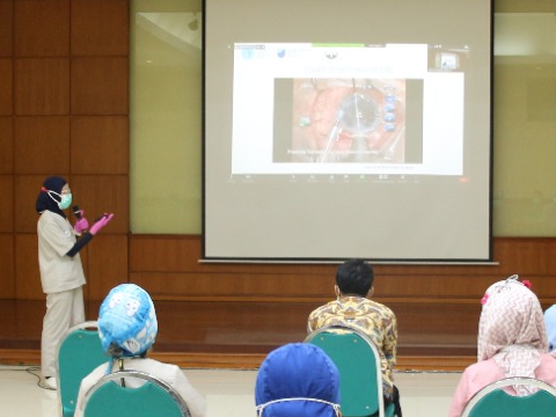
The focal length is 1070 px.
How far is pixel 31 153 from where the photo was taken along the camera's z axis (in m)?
10.7

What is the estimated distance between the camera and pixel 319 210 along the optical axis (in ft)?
33.1

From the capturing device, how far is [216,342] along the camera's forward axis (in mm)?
8069

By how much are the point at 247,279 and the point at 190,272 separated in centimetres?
58

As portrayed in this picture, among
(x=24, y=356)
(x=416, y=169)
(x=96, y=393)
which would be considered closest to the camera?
(x=96, y=393)

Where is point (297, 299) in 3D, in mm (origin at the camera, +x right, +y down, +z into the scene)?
(183, 858, 10087)

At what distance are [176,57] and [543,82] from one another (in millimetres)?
3515

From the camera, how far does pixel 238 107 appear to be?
10183 millimetres

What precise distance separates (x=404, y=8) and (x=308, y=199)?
6.48 ft

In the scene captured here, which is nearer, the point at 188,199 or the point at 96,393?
the point at 96,393

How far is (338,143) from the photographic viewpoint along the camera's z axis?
10046 mm

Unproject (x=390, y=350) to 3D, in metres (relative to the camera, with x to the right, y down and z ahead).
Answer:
(0.51, 0.64, 4.77)

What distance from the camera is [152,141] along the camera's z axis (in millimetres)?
10556

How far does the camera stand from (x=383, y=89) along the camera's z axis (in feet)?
32.8

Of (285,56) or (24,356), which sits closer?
(24,356)

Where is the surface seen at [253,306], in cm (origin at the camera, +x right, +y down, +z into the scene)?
(-23, 92, 1006)

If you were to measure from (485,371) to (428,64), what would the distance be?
6889 millimetres

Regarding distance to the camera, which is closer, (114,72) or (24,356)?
(24,356)

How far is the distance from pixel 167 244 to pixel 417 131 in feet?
8.64

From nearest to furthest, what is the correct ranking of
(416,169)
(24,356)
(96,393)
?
1. (96,393)
2. (24,356)
3. (416,169)

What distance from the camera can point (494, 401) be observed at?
3.13m

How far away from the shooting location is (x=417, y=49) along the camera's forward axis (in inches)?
392

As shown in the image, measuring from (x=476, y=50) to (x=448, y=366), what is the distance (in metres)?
3.46
